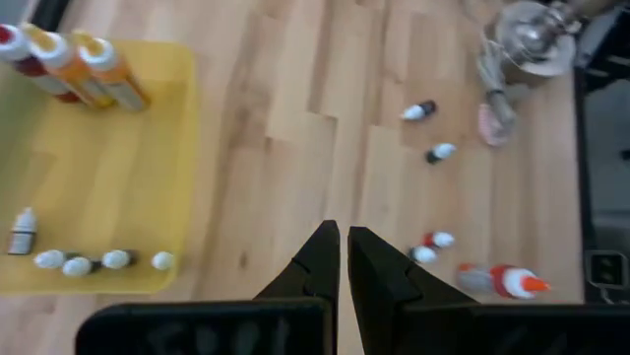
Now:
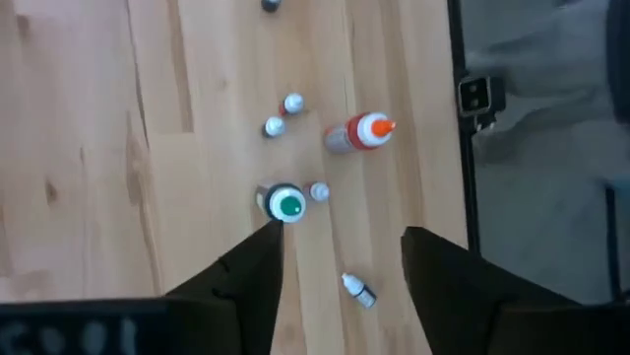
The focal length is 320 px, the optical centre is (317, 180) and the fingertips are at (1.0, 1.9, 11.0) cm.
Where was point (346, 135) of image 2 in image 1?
[490, 280]
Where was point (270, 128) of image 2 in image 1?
[422, 256]
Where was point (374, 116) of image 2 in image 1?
[523, 272]
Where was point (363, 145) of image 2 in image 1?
[509, 294]
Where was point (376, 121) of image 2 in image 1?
[527, 277]
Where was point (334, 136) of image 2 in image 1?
[472, 276]
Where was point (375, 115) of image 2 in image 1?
[523, 271]
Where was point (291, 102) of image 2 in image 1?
[444, 239]
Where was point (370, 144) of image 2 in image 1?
[517, 295]
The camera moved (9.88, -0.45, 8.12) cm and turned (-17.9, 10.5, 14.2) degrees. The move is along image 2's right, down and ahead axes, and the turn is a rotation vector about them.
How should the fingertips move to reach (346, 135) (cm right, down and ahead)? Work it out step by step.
Match in image 1: (490, 280)
Lens distortion: small
With the camera's turn undone = (490, 280) rotated by (17.9, -10.5, -14.2) degrees = (422, 141)
Shift in x = 422 − 346 = 76 px
Pixels from centre = 422 − 317 = 105 px
Depth = (focal length × move right − pixels from centre × move ahead) ÷ shift = (320 × 9.88 − 105 × 8.12) ÷ 76 = (3161.6 − 852.6) ÷ 76 = 2309 ÷ 76 = 30.4 cm
Right of the camera = (x − centre x) × depth ÷ focal length = (346 − 317) × 30.4 ÷ 320 = 2.8 cm
Down from the camera = (y − centre y) × depth ÷ focal length = (135 − 180) × 30.4 ÷ 320 = -4.3 cm
Offset = (right, down, depth) − fingertips = (2.8, -4.3, 30.4) − (1.0, 1.9, 11.0) = (1.8, -6.2, 19.4) cm
If I closed now, would that point be between the fingertips? no
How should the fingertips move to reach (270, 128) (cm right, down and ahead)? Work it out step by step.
Match in image 1: (422, 256)
Lens distortion: small
With the camera's turn undone = (422, 256) rotated by (17.9, -10.5, -14.2) degrees = (362, 135)
Shift in x = 362 − 270 = 92 px
Pixels from centre = 362 − 317 = 45 px
Depth = (focal length × move right − pixels from centre × move ahead) ÷ shift = (320 × 9.88 − 45 × 8.12) ÷ 92 = (3161.6 − 365.4) ÷ 92 = 2796.2 ÷ 92 = 30.4 cm
Right of the camera = (x − centre x) × depth ÷ focal length = (270 − 317) × 30.4 ÷ 320 = -4.5 cm
Down from the camera = (y − centre y) × depth ÷ focal length = (128 − 180) × 30.4 ÷ 320 = -4.9 cm
Offset = (right, down, depth) − fingertips = (-4.5, -4.9, 30.4) − (1.0, 1.9, 11.0) = (-5.5, -6.8, 19.4) cm
If I closed now, would that point be between the fingertips? no
